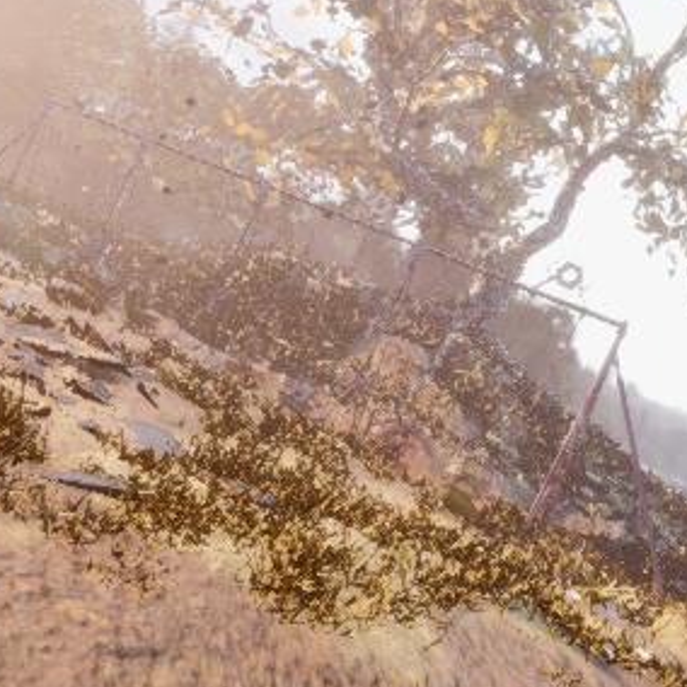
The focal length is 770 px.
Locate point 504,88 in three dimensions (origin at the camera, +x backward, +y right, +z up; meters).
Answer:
(-35.14, 7.30, 11.89)

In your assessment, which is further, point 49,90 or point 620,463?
point 49,90

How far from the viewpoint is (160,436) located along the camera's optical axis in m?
13.9

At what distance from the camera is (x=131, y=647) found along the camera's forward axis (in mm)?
6667

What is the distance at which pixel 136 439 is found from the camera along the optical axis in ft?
42.8

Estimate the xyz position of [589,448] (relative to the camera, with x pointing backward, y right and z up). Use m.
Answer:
(-32.96, 9.67, -3.95)

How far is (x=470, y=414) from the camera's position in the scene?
97.6 ft

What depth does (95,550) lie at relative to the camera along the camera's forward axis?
7901mm

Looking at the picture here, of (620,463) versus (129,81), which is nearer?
(620,463)

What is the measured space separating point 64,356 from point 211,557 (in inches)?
316

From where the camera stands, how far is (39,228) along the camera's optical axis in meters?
37.0

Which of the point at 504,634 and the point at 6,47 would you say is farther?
the point at 6,47

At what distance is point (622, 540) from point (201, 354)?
16.0 m

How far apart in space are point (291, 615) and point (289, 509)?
3356 millimetres

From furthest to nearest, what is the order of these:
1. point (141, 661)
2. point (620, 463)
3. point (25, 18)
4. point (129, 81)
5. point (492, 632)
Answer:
point (129, 81), point (25, 18), point (620, 463), point (492, 632), point (141, 661)

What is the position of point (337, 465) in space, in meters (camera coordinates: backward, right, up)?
(-17.53, -0.22, -2.55)

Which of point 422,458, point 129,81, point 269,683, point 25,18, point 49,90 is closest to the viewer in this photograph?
point 269,683

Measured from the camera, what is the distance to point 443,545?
13.2m

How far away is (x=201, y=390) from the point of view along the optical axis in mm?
18528

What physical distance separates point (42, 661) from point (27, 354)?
32.1ft

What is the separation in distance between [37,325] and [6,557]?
38.4ft

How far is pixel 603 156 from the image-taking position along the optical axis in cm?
3762

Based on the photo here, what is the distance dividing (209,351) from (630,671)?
18.1 m
